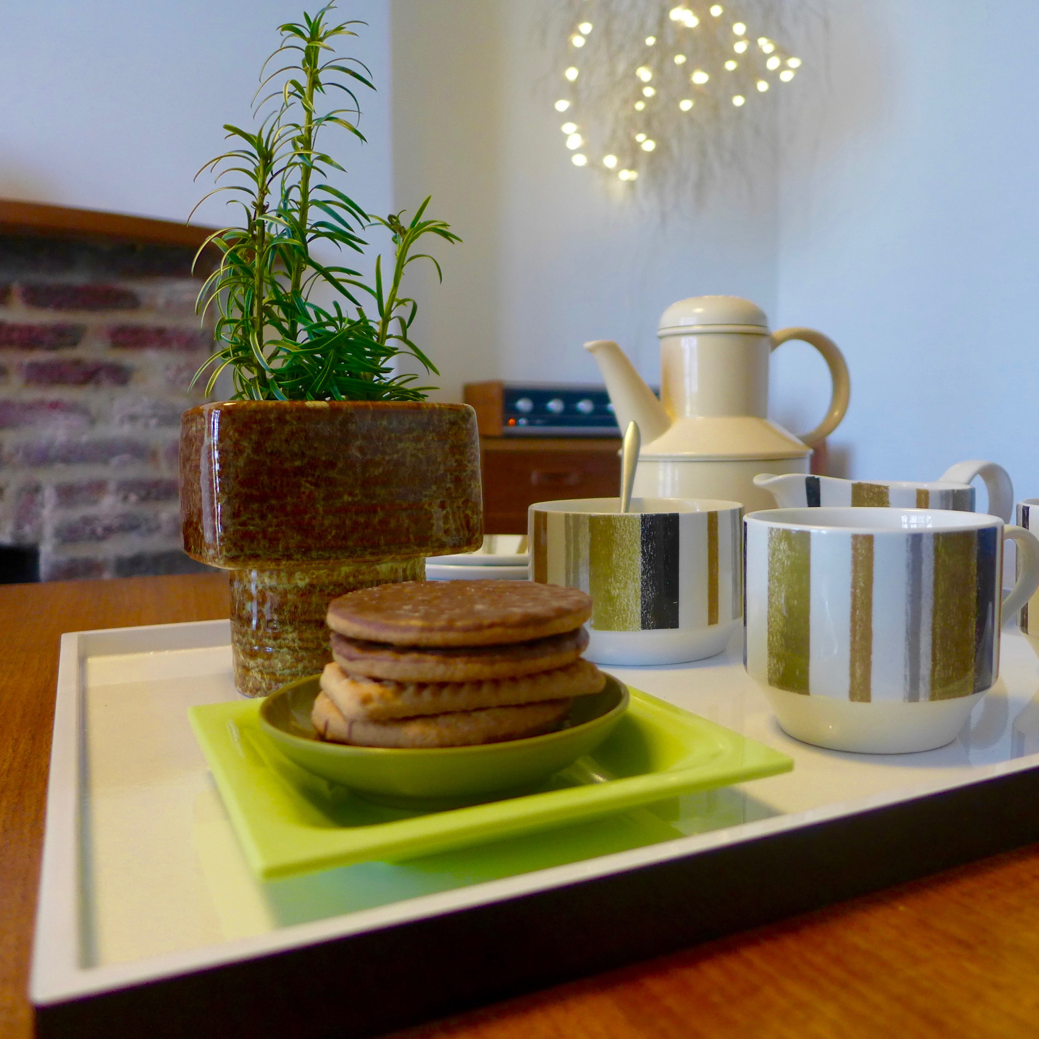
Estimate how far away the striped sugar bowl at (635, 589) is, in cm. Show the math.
Edge pixels: (530, 577), (741, 577)
Physical span: about 9.8 cm
Span in pixels = 741 - 530 = 211 px
Focal length: about 960 px
Depth = focal length * physical span / span in pixels = 960 * 9.8 / 211 = 44.6 cm
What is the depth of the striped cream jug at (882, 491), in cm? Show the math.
Edge pixels: (756, 475), (1012, 491)
Physical span: about 12.8 cm
Span in pixels = sqrt((1012 - 756)^2 + (491 - 475)^2) = 256 px
Depth = focal length * physical span / span in pixels = 960 * 12.8 / 256 = 48.0 cm
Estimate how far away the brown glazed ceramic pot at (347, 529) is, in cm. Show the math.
Edge pixels: (182, 529), (483, 529)
Physical span: about 11.9 cm
Span in pixels = 483 - 182 = 301 px
Depth = focal length * physical span / span in pixels = 960 * 11.9 / 301 = 38.0 cm
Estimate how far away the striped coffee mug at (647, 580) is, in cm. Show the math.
Edge pixels: (529, 577), (741, 577)
Physical span: about 9.8 cm
Span in pixels = 741 - 529 = 212 px
Depth = focal length * physical span / span in pixels = 960 * 9.8 / 212 = 44.4 cm
